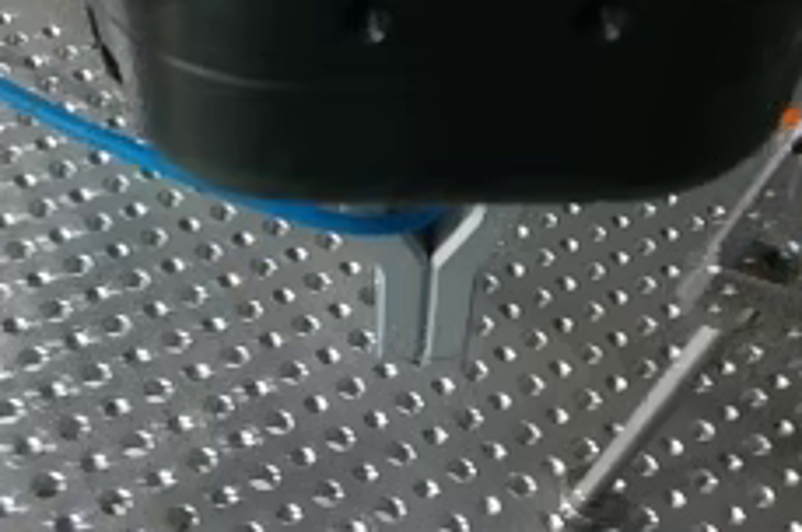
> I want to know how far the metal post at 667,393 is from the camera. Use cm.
about 28.6 cm
